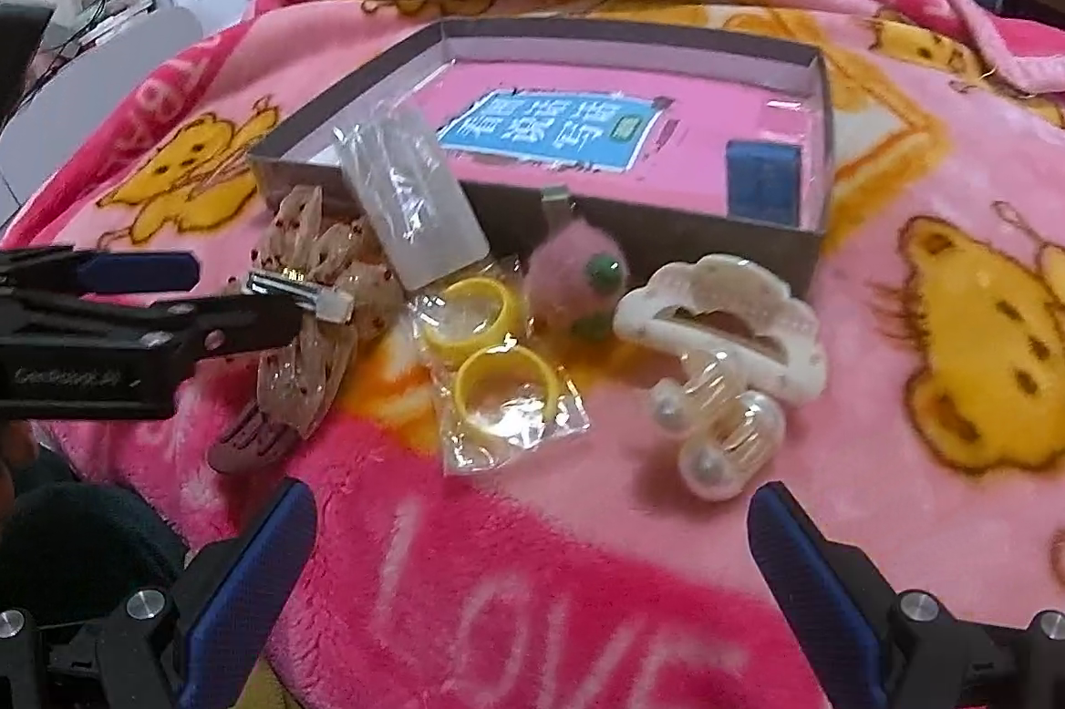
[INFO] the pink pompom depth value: 19.5 cm
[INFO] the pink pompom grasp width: 3.6 cm
